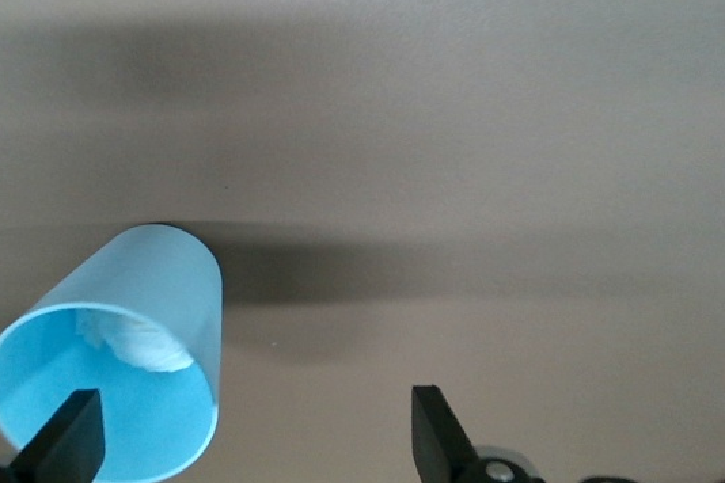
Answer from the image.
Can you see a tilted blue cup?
Yes.

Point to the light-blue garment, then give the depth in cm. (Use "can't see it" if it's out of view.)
can't see it

